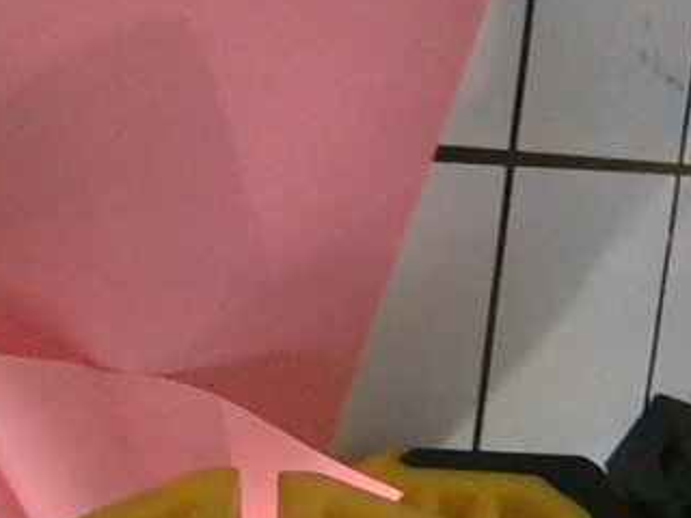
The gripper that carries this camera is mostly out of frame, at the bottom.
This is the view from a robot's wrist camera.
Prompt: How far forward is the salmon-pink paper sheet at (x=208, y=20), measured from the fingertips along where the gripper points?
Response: Around 70 mm forward.

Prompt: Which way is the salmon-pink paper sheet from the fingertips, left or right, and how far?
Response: 8 mm to the left to line up with the salmon-pink paper sheet.

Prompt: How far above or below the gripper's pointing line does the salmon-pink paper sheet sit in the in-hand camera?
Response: Just 36 mm up.

